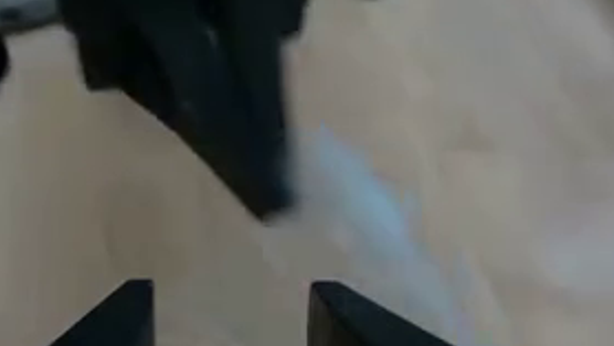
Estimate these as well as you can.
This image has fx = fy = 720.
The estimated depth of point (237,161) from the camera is 17.0 cm.
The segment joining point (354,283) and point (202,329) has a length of 7.5 cm.
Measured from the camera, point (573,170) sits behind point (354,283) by 9.5 cm.
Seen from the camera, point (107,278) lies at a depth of 29.1 cm.
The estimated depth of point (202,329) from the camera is 28.9 cm.
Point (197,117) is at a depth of 17.3 cm.
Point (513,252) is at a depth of 36.8 cm.
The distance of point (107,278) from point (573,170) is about 26.4 cm.
